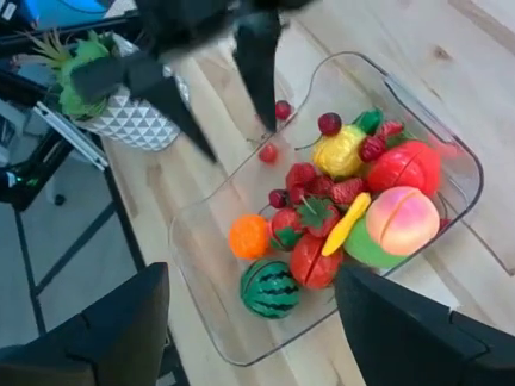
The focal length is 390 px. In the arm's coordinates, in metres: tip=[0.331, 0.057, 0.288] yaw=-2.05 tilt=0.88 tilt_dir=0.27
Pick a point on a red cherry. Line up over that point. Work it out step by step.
Red cherry: pixel (329, 120)
Spot straight below the gripper: (459, 298)
Offset right in the image ≈ -0.077 m
Offset up in the image ≈ 0.164 m
Image right, in the arm's axes = (cos(yaw), sin(yaw)) = (cos(-2.05), sin(-2.05)) = (-0.461, -0.887)
Image up, in the arm's axes = (-sin(yaw), cos(yaw)) = (0.887, -0.461)
Move = offset right × image right + offset up × image up = -0.077 × (-0.461, -0.887) + 0.164 × (0.887, -0.461) = (0.181, -0.007) m
Target = tip + move = (0.331, 0.057) + (0.181, -0.007) = (0.512, 0.050) m
Length of the move = √(0.181² + (-0.007)²) = 0.181 m
Lined up already (within 0.02 m)? 0.181 ≥ 0.02, so no
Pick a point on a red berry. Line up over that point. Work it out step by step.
Red berry: pixel (284, 109)
Spot straight below the gripper: (459, 298)
Offset right in the image ≈ -0.150 m
Offset up in the image ≈ 0.219 m
Image right, in the arm's axes = (cos(yaw), sin(yaw)) = (cos(-2.05), sin(-2.05)) = (-0.461, -0.887)
Image up, in the arm's axes = (-sin(yaw), cos(yaw)) = (0.887, -0.461)
Move = offset right × image right + offset up × image up = -0.150 × (-0.461, -0.887) + 0.219 × (0.887, -0.461) = (0.263, 0.032) m
Target = tip + move = (0.331, 0.057) + (0.263, 0.032) = (0.594, 0.089) m
Length of the move = √(0.263² + 0.032²) = 0.265 m
Lined up already (within 0.02 m)? 0.265 ≥ 0.02, so no
